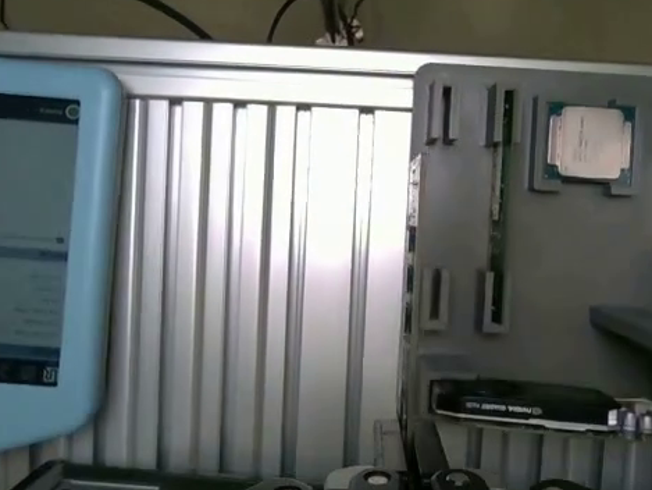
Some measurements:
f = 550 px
Of the black expansion card at pixel <530, 405> and the blue-framed tablet screen at pixel <3, 251>, the one nearer the lens is the black expansion card.
The distance separating the processor chip at pixel <588, 144> and the ram at pixel <498, 190> is roughly 6.0 cm.
The straight-line distance between the grey holder tray at pixel <460, 266> and the ribbed metal table at pixel <267, 280> is 12.1 cm.
